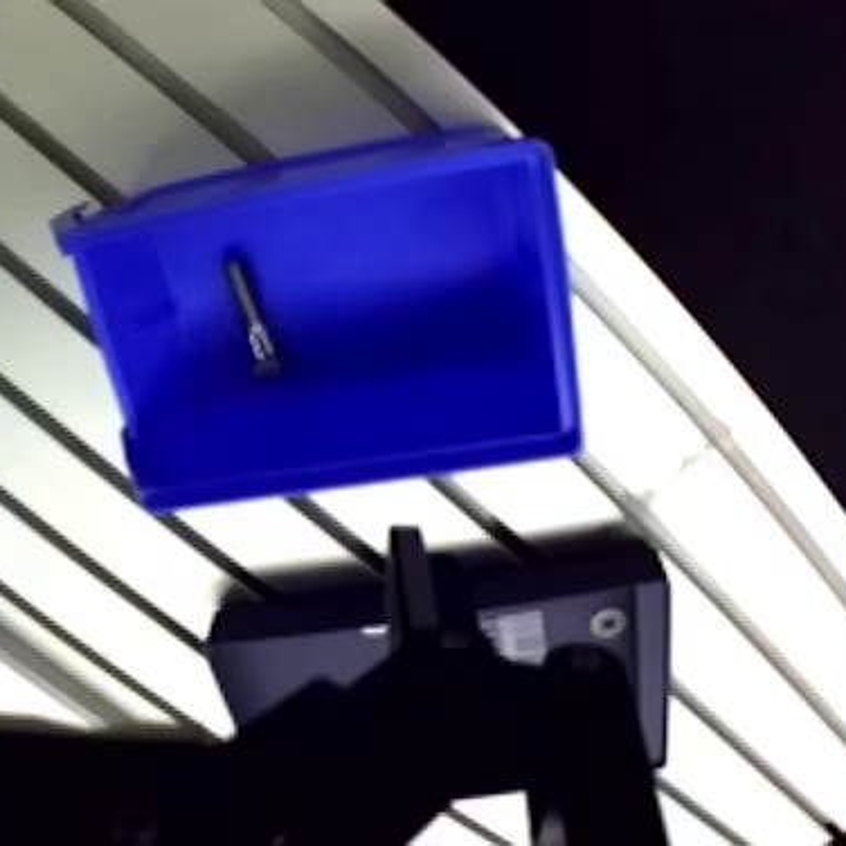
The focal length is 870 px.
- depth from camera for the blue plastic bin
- Roughly 33.0 cm from the viewpoint.
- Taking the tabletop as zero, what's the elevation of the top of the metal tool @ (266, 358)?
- Its top is 1.5 cm up.
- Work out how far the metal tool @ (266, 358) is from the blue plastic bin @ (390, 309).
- Roughly 5.1 cm.
